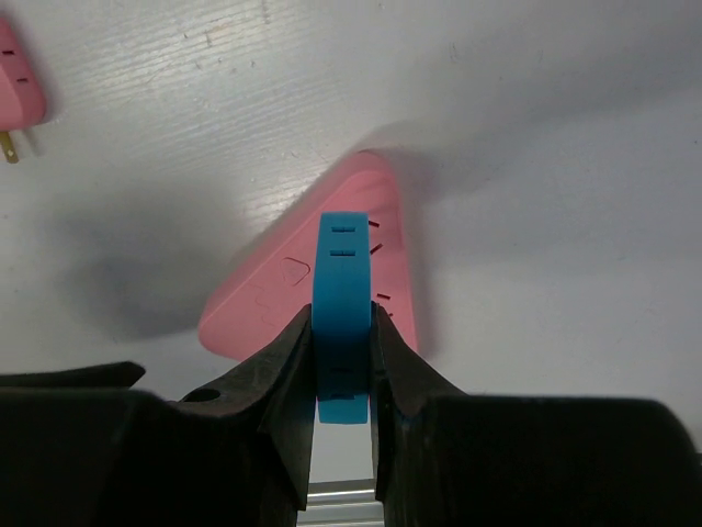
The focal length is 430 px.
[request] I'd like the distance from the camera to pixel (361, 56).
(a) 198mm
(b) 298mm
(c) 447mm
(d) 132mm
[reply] (a)
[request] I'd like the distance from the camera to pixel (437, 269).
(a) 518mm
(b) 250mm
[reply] (b)
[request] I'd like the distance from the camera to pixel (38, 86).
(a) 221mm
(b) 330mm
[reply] (a)
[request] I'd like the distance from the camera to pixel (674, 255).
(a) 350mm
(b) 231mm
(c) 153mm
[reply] (b)
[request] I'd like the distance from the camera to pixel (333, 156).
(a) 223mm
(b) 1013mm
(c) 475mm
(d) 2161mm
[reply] (a)
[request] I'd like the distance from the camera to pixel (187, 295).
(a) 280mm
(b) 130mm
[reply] (a)
